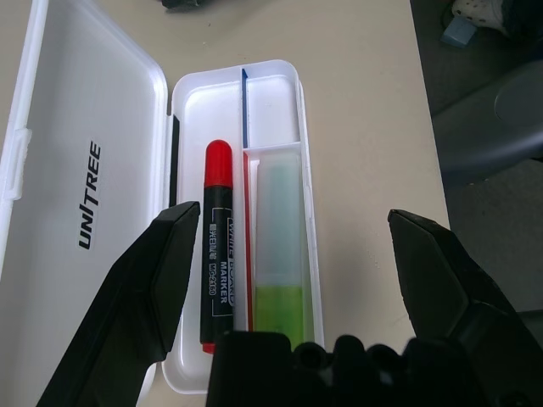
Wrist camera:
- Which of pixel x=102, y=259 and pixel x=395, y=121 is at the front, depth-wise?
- pixel x=102, y=259
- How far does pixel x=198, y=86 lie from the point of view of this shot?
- 22.9 centimetres
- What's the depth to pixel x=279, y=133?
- 21.3 centimetres
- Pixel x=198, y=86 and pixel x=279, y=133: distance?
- 6.8 centimetres
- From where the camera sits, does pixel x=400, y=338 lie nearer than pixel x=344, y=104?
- yes
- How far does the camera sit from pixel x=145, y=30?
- 26.3 centimetres
